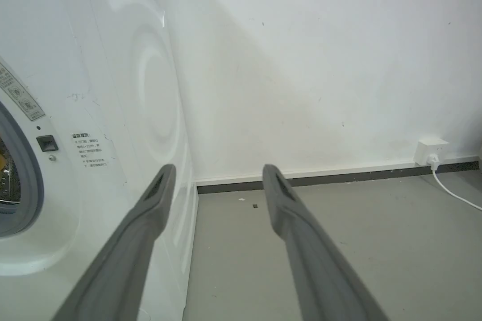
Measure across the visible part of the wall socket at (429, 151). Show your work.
True size ≈ 10.3 cm
Edge pixels: (417, 147), (445, 156)
Size in the image = √((445 - 417)² + (156 - 147)²) = 29 px
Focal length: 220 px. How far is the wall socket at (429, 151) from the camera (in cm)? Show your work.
Depth = focal length · true size / size in the image = 220 · 10.3 / 29 = 78.1 cm
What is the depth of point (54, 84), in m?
0.234
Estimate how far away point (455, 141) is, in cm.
78.9
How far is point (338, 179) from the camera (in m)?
0.865
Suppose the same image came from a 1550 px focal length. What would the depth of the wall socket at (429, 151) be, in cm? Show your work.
Depth = focal length · true size / size in the image = 1550 · 10.3 / 29 = 550.5 cm
